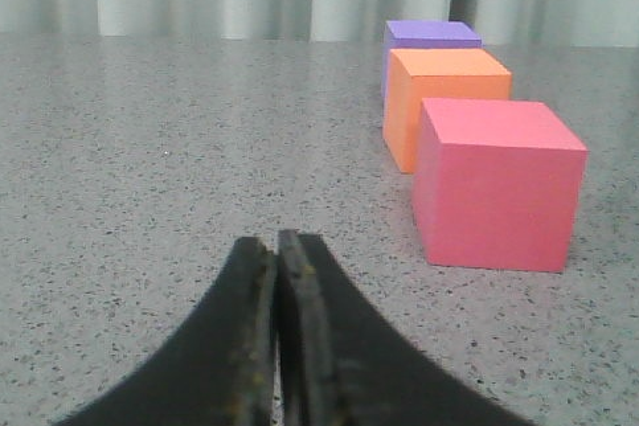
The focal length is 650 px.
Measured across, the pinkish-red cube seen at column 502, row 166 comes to 7.6 cm.
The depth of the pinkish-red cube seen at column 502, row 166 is 27.7 cm.
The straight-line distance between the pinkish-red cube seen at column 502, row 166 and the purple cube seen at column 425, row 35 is 21.0 cm.
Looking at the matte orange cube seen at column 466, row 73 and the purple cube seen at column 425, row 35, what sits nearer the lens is the matte orange cube.
